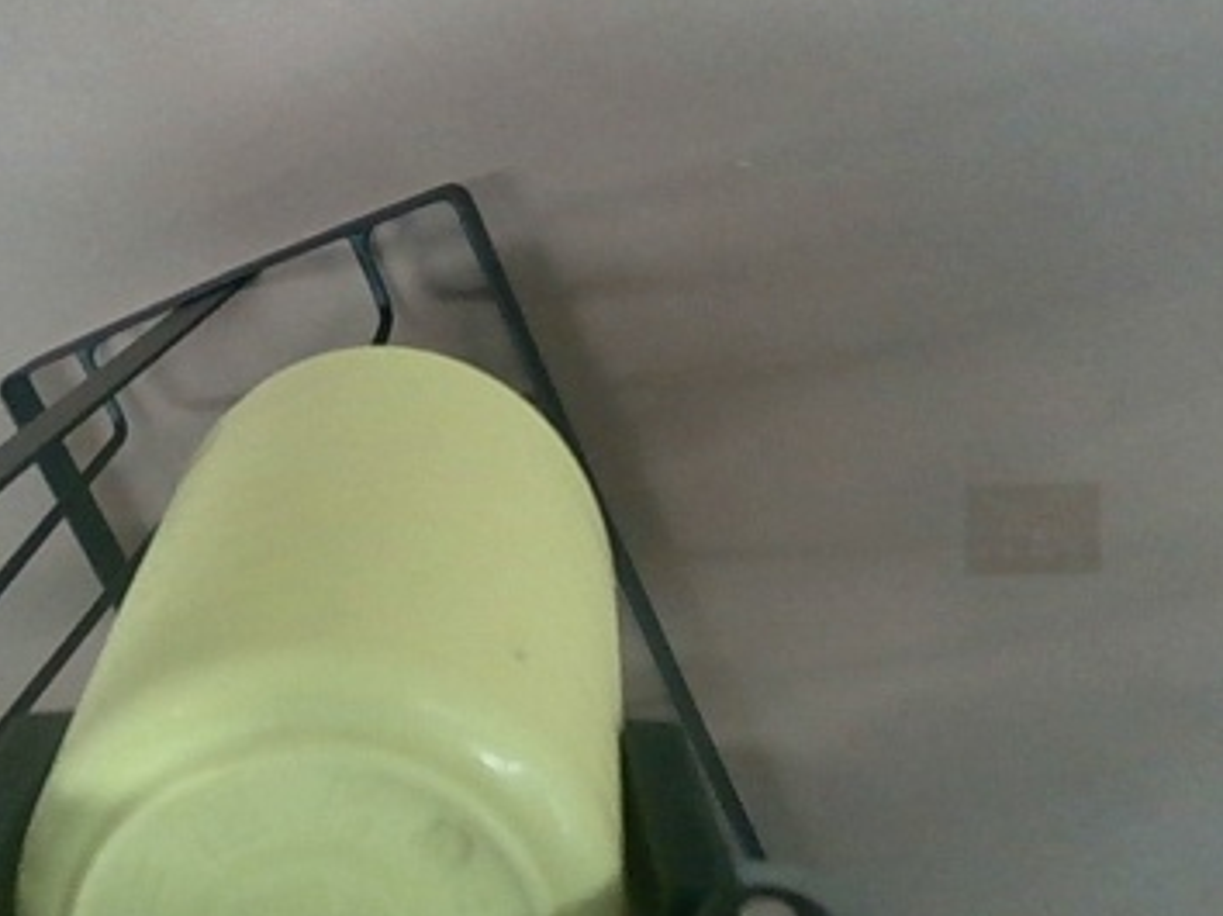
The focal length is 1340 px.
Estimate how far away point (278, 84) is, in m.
0.315
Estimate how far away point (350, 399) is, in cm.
18.6
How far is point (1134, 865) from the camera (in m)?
0.332
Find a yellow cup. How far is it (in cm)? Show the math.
Location: (319, 886)
Edges: (70, 734), (616, 734)
Apparent span = 616 - 70 = 546 px
Real span ≈ 5.5 cm
Distance = focal length · real span / apparent span = 1340 · 5.5 / 546 = 13.5 cm
